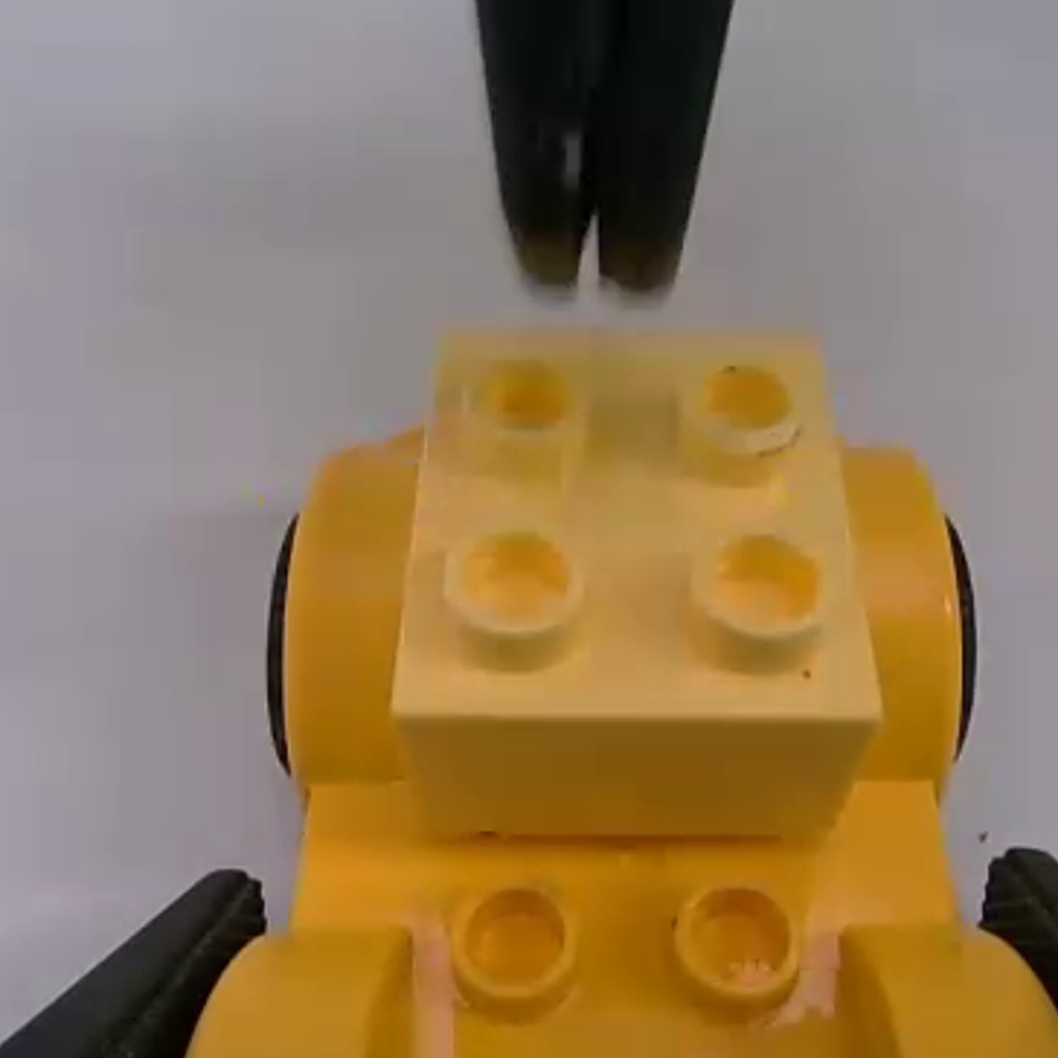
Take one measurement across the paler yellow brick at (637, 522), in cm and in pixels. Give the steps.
Real size ≈ 4.0 cm
Edges: (637, 332), (637, 835)
Apparent size = 835 - 332 = 503 px
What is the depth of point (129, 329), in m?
0.157
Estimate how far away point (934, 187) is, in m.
0.184
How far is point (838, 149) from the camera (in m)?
0.191
